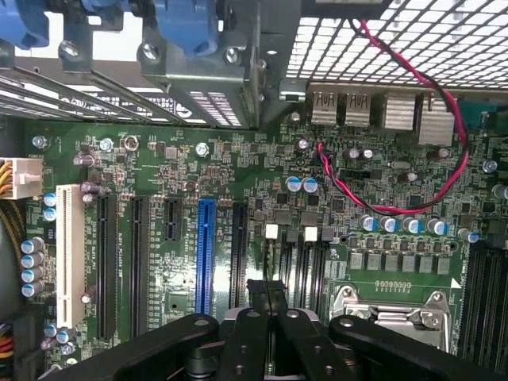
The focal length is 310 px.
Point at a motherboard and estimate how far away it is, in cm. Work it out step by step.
Location: (193, 212)
Opposite edges: (45, 243), (470, 239)
Apparent size = √((470 - 45)² + (243 - 239)²) = 425 px
Real size ≈ 25.7 cm
Depth = focal length × real size / apparent size = 310 × 25.7 / 425 = 18.7 cm
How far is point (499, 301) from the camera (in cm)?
18.7
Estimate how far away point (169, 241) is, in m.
0.193
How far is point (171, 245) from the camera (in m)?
0.194
